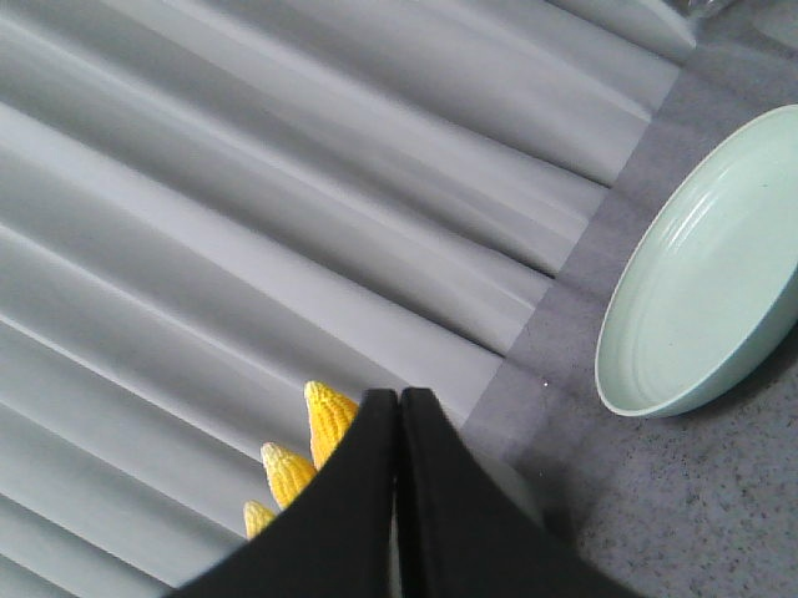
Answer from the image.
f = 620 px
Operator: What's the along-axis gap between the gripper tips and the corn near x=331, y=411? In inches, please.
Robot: ~11.9 in.
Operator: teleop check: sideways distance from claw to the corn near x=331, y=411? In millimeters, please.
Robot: Left by 48 mm.
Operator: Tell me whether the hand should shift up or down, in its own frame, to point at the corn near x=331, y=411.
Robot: Down.
